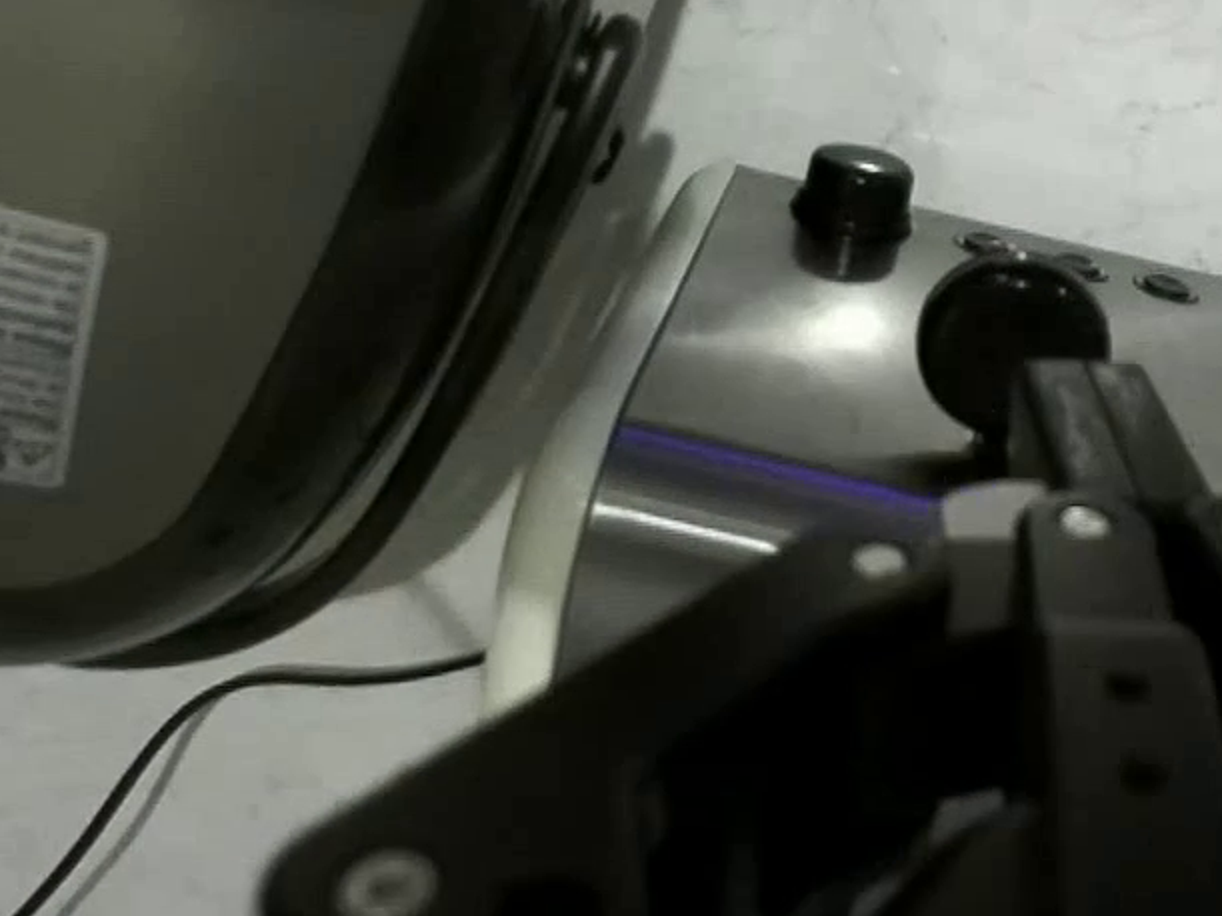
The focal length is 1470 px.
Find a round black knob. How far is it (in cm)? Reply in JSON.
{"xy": [857, 193], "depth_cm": 33.2}
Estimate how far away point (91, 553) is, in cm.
22.9
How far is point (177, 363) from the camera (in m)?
0.212
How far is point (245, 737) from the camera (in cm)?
48.4
